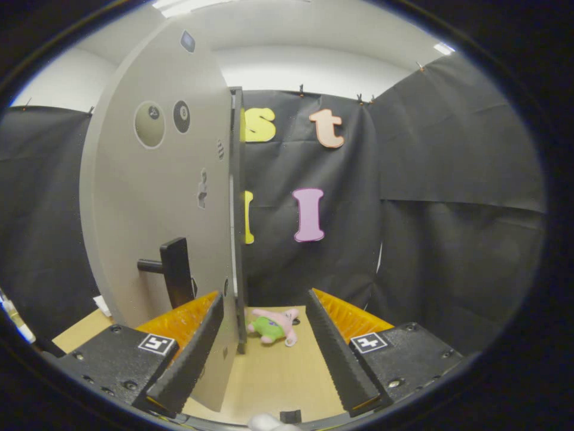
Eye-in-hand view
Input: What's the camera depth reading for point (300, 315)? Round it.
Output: 31 inches
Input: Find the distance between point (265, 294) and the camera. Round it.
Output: 38 inches
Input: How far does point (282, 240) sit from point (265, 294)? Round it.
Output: 14 inches
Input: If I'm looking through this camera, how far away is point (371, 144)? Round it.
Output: 38 inches
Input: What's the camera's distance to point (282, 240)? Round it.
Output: 38 inches
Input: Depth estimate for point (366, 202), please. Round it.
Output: 39 inches
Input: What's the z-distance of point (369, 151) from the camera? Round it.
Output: 38 inches
